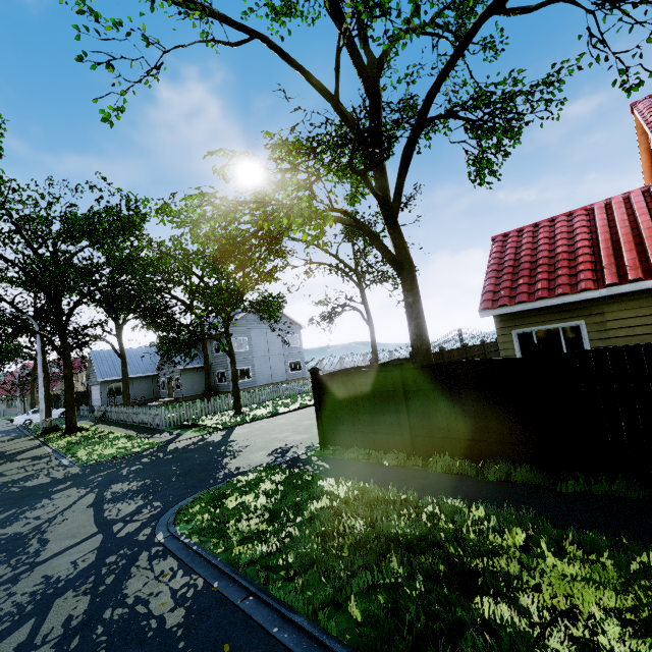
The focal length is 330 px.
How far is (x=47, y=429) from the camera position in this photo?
22.1m

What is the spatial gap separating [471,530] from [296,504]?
3.08 meters

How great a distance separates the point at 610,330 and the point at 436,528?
889cm

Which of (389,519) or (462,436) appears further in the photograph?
(462,436)

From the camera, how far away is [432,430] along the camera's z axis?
7.17 m

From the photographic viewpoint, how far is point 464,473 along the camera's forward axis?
629cm

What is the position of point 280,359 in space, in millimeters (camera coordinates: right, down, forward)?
(-5058, 3694, 36375)

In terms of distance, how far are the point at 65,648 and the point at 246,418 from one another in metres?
13.5

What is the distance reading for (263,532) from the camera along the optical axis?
5148mm

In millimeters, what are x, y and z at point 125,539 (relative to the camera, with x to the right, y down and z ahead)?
(-3485, 3716, 5676)

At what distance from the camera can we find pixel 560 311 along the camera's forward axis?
33.7 ft

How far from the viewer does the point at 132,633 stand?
3525 millimetres

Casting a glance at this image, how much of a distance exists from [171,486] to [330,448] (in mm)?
4103

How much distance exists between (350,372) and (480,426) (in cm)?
338

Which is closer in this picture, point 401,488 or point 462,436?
point 401,488

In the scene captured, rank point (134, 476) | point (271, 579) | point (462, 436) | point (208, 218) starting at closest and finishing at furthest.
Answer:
point (271, 579) → point (462, 436) → point (134, 476) → point (208, 218)

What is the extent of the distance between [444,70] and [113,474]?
576 inches

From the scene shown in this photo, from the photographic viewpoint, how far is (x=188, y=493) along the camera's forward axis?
294 inches

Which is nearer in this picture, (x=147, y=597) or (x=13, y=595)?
(x=147, y=597)

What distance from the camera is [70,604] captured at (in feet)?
13.6

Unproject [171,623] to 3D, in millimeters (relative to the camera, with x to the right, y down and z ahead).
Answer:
(-1698, 3278, 3586)

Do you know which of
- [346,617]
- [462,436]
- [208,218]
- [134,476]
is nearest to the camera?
[346,617]

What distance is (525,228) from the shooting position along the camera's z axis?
1333 centimetres
